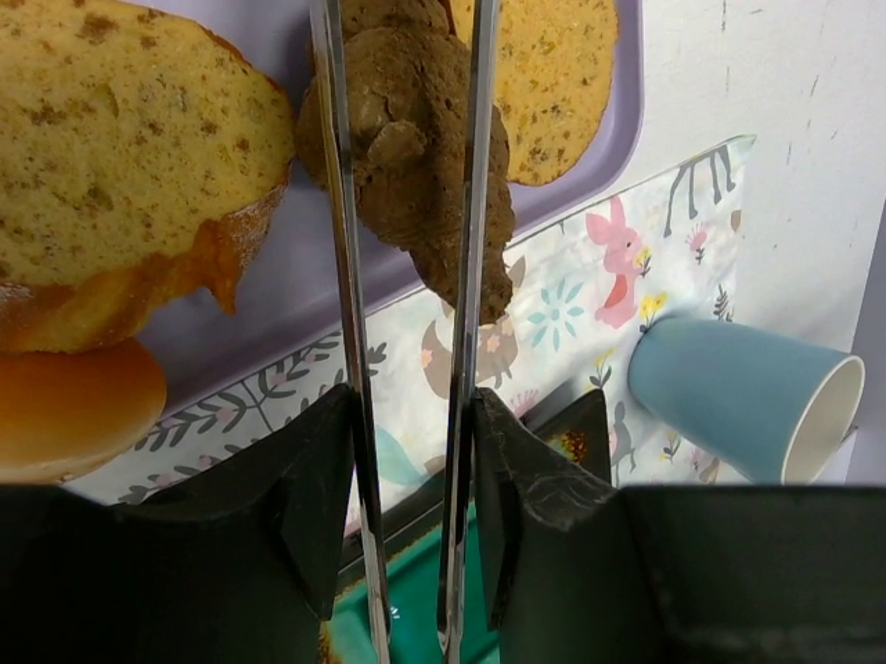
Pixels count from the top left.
### If the hand sits mid-frame, which side of it, right or left, has more room to spare because of the blue cup?
Left

### Which side edge of the frame is the blue cup closest to: right or left?
Right

